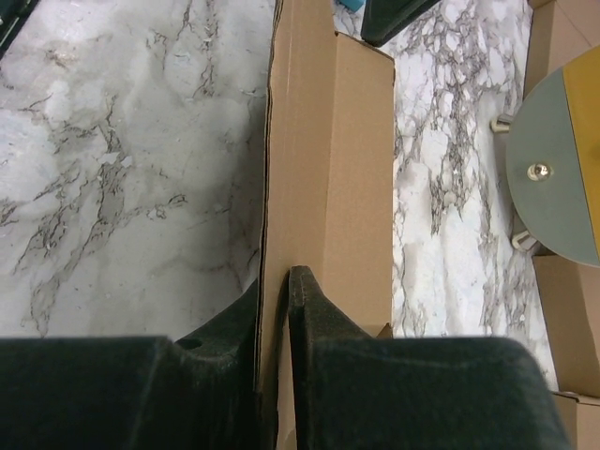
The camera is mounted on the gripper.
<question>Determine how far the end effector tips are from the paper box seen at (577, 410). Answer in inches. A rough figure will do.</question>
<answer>Approx. 17 inches.</answer>
